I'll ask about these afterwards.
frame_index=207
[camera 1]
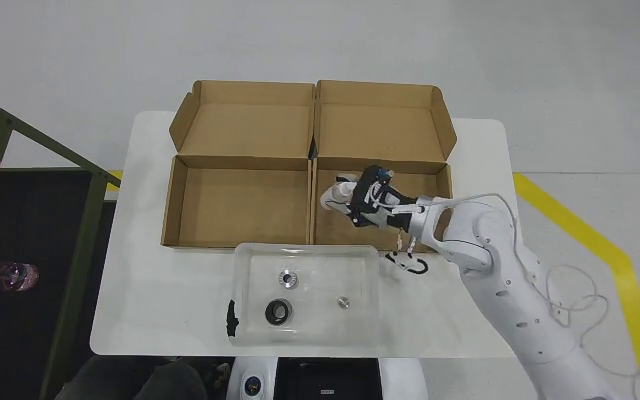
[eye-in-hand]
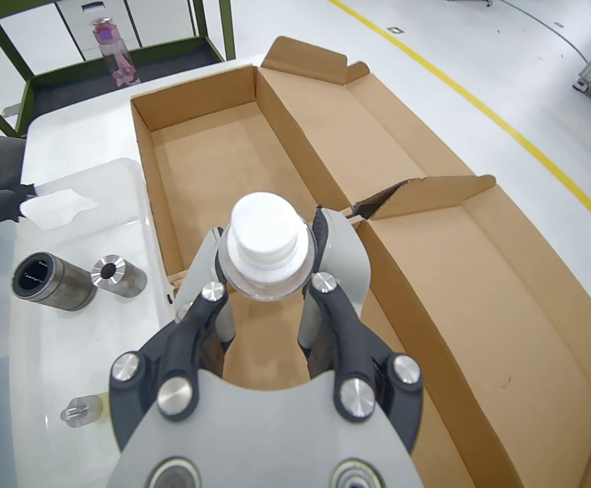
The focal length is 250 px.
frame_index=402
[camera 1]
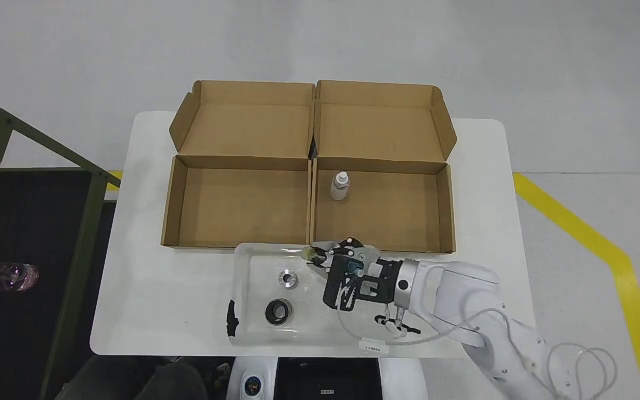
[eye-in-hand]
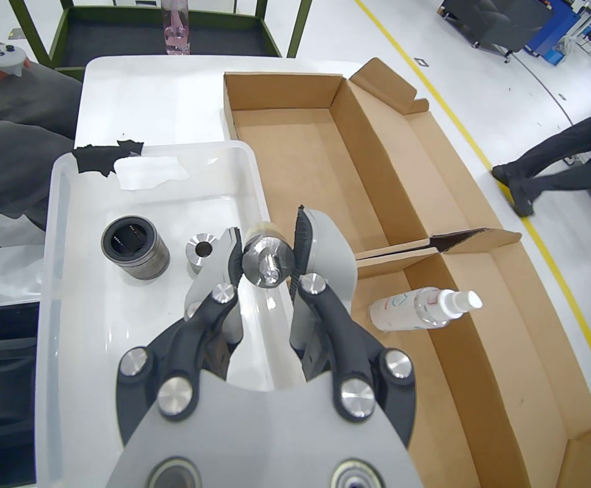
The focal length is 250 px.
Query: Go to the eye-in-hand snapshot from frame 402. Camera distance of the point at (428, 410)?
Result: about 30.7 centimetres
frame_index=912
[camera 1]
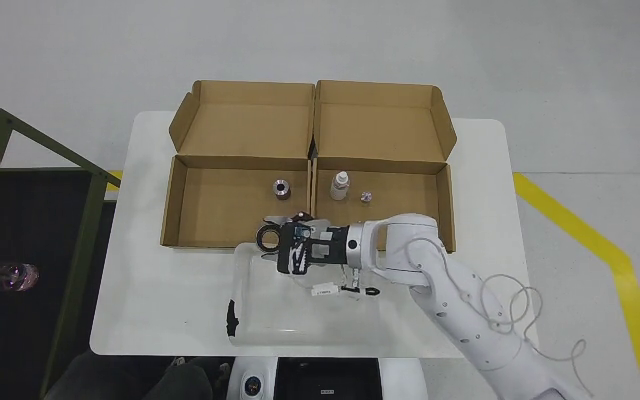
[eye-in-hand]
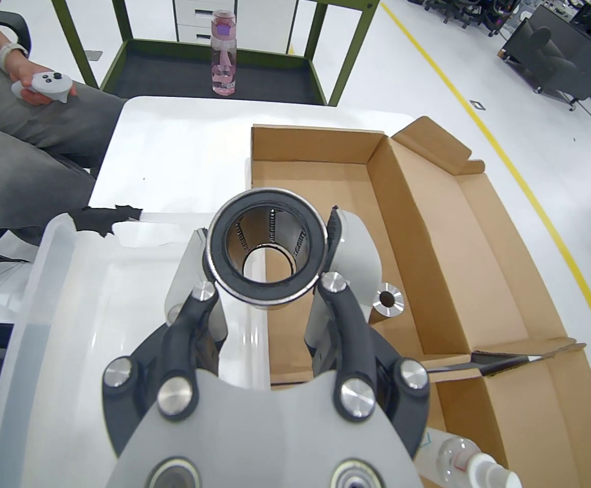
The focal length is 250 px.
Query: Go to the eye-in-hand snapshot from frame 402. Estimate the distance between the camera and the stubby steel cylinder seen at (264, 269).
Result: about 11.3 centimetres
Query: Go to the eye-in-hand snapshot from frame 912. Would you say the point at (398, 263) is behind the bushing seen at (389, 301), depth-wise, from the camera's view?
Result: yes
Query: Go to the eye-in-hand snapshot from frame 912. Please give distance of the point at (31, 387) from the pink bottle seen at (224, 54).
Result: about 81.2 centimetres
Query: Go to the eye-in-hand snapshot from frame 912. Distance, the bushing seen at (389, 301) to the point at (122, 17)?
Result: about 106.8 centimetres
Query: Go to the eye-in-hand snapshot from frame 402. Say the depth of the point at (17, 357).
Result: about 44.4 centimetres
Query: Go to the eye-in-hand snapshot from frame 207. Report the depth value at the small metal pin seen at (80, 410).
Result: about 20.0 centimetres
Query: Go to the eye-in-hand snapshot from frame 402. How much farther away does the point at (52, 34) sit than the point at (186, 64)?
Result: about 67.6 centimetres
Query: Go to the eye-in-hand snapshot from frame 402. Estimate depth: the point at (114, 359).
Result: about 24.4 centimetres
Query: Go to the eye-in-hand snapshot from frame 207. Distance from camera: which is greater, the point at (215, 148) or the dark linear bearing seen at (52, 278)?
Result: the point at (215, 148)
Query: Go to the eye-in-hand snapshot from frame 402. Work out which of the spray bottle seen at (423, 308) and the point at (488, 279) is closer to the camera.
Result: the spray bottle seen at (423, 308)
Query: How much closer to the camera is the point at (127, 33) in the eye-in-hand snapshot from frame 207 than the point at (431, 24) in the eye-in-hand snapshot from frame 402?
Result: 115.3 centimetres
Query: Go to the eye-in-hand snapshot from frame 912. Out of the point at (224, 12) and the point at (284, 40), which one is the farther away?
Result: the point at (284, 40)
